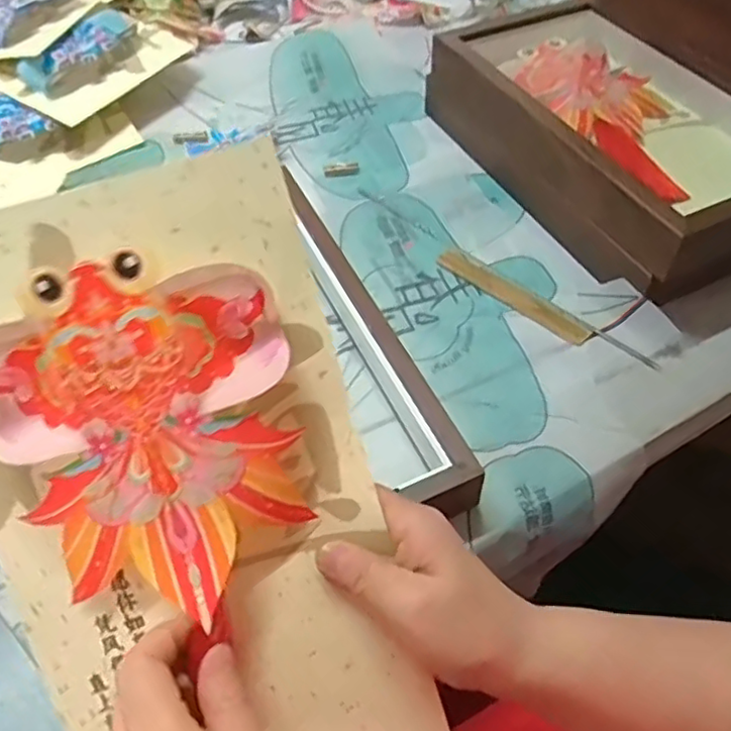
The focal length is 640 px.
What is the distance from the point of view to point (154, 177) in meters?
0.289

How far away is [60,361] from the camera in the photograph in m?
0.271

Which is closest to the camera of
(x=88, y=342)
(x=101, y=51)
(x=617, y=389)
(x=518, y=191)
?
(x=88, y=342)

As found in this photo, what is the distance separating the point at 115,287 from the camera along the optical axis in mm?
268

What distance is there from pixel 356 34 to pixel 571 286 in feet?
1.708

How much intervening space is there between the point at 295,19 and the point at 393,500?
78.2 cm

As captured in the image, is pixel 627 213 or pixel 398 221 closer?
pixel 627 213

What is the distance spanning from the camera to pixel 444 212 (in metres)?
0.607

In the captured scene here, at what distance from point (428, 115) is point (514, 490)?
0.466 metres

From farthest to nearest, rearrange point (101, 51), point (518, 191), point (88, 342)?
point (101, 51)
point (518, 191)
point (88, 342)

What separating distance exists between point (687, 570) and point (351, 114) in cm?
97.0

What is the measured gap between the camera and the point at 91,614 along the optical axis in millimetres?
302

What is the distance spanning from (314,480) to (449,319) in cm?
24.9

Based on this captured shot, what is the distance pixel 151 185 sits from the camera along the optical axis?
289 mm

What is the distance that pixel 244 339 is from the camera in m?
0.294

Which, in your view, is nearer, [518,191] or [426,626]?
[426,626]

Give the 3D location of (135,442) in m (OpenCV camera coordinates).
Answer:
(-0.098, 0.033, 0.279)

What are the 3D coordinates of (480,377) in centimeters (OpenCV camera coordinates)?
(8.9, 0.9, 49.2)

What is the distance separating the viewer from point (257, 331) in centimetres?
29.8

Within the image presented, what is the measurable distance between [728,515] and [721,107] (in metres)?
0.737

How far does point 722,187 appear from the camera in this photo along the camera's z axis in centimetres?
64.7

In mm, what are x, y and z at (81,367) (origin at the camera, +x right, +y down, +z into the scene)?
(-118, 1, 272)

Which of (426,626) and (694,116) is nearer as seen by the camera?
(426,626)
